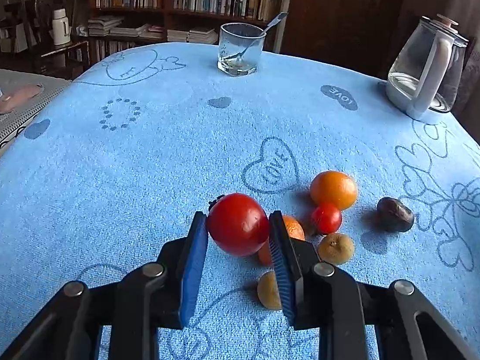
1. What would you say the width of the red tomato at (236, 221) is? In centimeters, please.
2.6 cm.
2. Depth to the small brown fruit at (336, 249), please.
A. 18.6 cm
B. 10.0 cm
A. 18.6 cm
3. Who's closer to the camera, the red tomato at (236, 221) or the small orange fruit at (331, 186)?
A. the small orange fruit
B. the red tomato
B. the red tomato
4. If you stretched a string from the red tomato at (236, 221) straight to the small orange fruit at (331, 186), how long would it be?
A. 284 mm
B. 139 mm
B. 139 mm
